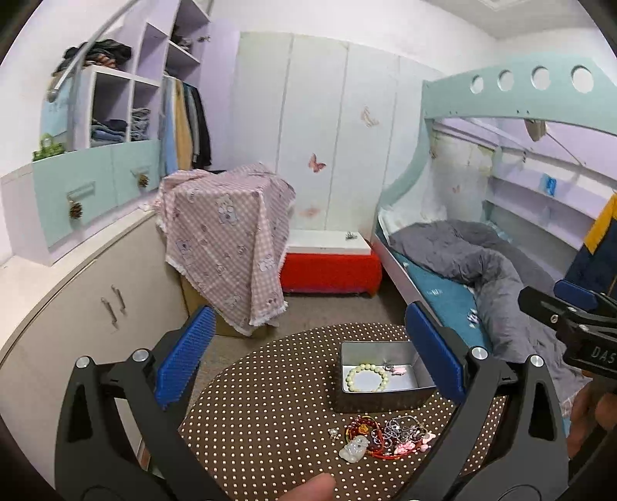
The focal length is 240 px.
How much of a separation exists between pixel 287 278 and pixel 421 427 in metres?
1.315

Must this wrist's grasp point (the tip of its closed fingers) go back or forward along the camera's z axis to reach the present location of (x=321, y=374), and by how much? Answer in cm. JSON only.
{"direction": "forward", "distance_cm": 20.9}

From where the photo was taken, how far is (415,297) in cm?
113.3

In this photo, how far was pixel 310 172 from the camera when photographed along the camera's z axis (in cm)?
161.6

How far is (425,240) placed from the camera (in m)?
1.397

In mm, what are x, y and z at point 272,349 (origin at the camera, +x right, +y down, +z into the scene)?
(-66, 193, 379)

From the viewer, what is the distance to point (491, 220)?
69.52 inches

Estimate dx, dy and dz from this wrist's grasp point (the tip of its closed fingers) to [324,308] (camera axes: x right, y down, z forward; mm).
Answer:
(94, 427, 1390)

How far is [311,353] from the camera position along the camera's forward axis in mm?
379

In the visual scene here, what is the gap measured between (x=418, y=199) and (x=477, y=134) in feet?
2.687

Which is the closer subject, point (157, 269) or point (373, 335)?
point (373, 335)

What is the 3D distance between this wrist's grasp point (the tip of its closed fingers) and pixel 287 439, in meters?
0.249

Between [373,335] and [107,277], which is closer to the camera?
[373,335]

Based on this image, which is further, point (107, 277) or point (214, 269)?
point (214, 269)

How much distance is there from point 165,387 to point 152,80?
3.971 feet

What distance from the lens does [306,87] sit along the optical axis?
137.2 cm

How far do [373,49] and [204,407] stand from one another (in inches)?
78.31

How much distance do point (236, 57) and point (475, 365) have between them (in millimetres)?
1754

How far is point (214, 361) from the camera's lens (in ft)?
3.414

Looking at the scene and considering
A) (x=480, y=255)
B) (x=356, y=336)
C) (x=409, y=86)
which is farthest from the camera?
(x=409, y=86)

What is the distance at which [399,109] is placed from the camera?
1.460m

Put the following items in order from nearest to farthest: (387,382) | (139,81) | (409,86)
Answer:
(387,382) → (139,81) → (409,86)

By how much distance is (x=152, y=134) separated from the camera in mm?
882

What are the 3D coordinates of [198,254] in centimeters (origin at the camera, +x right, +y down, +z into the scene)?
(-50.2, 7.0, 98.7)

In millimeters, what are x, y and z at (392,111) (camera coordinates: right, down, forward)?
(593, -917, 1467)

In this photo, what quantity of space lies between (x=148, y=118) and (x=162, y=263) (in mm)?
698

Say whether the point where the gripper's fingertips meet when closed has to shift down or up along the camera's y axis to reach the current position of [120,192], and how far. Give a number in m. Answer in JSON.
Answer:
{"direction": "up", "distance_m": 0.212}
